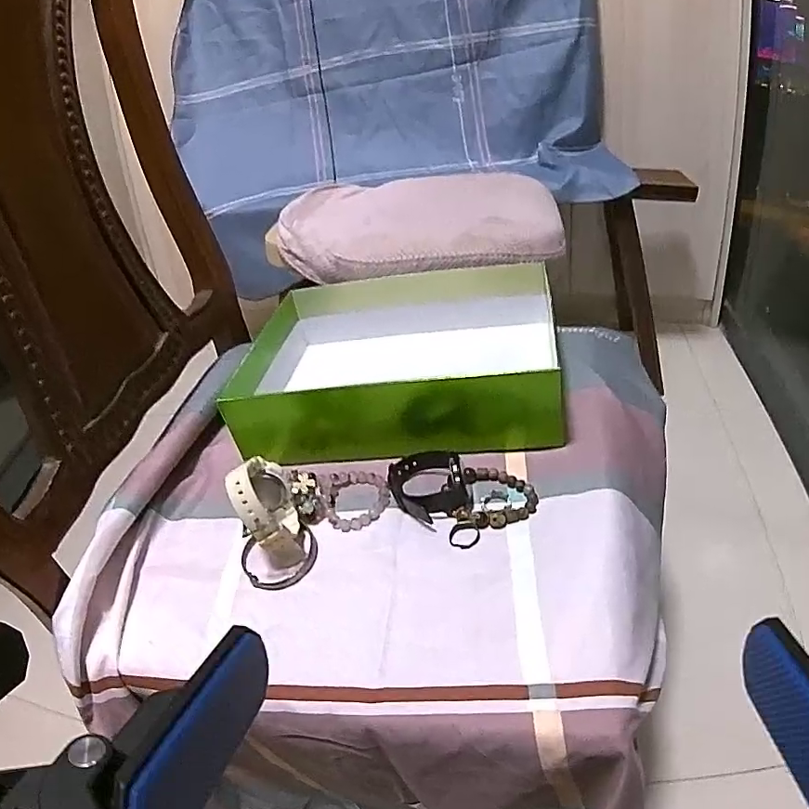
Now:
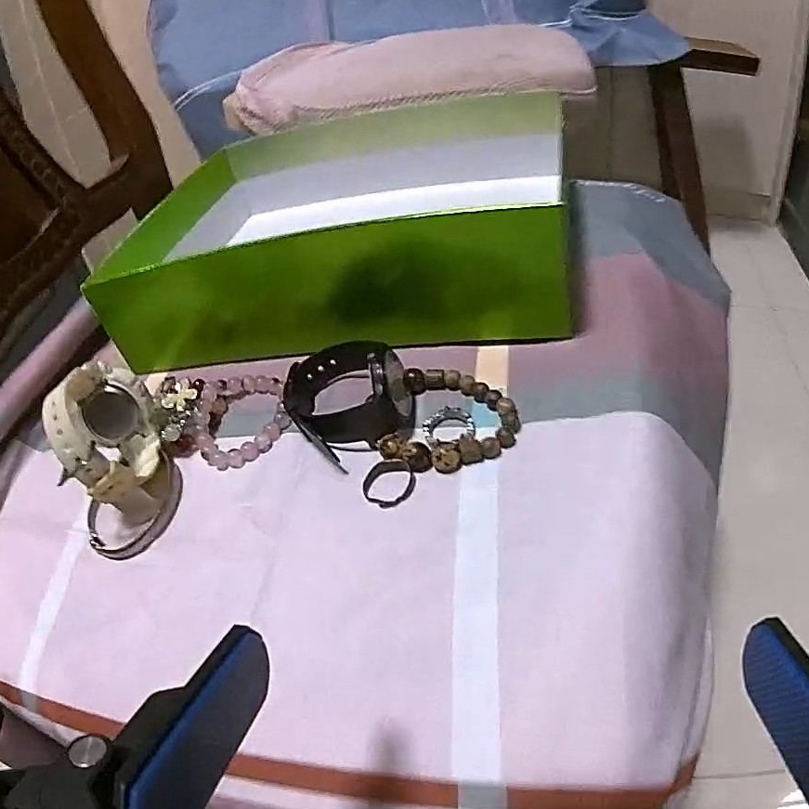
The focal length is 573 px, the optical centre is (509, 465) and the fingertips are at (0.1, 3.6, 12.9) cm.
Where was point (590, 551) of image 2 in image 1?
[586, 567]
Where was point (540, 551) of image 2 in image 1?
[557, 571]
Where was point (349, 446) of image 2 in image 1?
[436, 515]
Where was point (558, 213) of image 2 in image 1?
[558, 373]
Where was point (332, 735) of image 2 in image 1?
[452, 671]
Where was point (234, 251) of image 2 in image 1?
[333, 390]
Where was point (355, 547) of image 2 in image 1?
[448, 574]
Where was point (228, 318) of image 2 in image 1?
[323, 430]
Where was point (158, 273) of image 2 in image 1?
[268, 397]
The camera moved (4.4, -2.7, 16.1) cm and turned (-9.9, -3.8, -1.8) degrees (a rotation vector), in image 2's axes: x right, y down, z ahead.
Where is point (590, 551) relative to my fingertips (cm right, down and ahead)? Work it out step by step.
Same point in image 1: (586, 567)
Lens distortion: small
Without the rotation = (586, 567) rotated by (9.9, 3.8, 1.8) degrees = (622, 470)
Shift in y = 470 − 551 = -81 px
Pixels from centre = 470 − 465 = 5 px
Depth = (focal length × move down − pixels from centre × move ahead) / shift = (573 × (-2.7) − 5 × 16.1) / (-81) = (-1547.1 − 80.5) / (-81) = -1627.6 / (-81) = 20.1 cm
Right of the camera = (x − centre x) × depth / focal length = (590 − 509) × 20.1 / 573 = 2.8 cm
Down from the camera = (y − centre y) × depth / focal length = (551 − 465) × 20.1 / 573 = 3.0 cm
Offset = (right, down, depth) − fingertips = (2.8, 3.0, 20.1) − (0.1, 3.6, 12.9) = (2.7, -0.6, 7.2) cm
Between the fingers? no
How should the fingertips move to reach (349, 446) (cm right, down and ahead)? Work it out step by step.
Same point in image 1: (436, 515)
Lens distortion: small
Without the rotation = (436, 515) rotated by (9.9, 3.8, 1.8) degrees = (474, 414)
Shift in x = 474 − 349 = 125 px
Pixels from centre = 474 − 509 = -35 px
Depth = (focal length × move right − pixels from centre × move ahead) / shift = (573 × 4.4 − (-35) × 16.1) / 125 = (2521.2 − (-563.5)) / 125 = 3084.7 / 125 = 24.7 cm
Right of the camera ≈ -7.1 cm
Down from the camera ≈ -0.8 cm
Offset = (right, down, depth) − fingertips = (-7.1, -0.8, 24.7) − (0.1, 3.6, 12.9) = (-7.2, -4.4, 11.8) cm
Between the fingers? no
